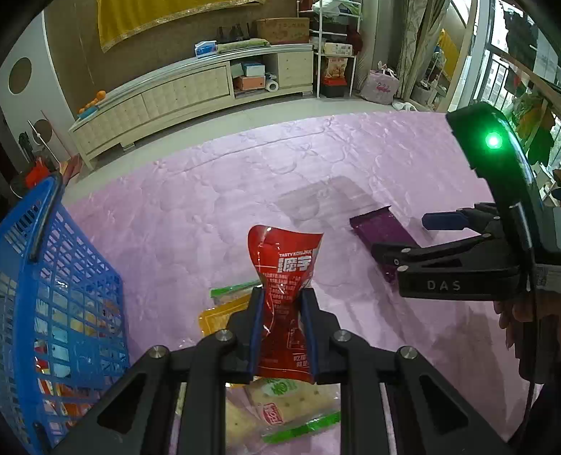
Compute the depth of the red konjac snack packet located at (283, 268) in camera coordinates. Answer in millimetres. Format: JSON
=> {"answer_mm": 113}
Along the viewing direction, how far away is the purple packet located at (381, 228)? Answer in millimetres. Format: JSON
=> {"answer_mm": 209}
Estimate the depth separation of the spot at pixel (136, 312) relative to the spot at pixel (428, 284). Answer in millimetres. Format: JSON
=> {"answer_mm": 62}
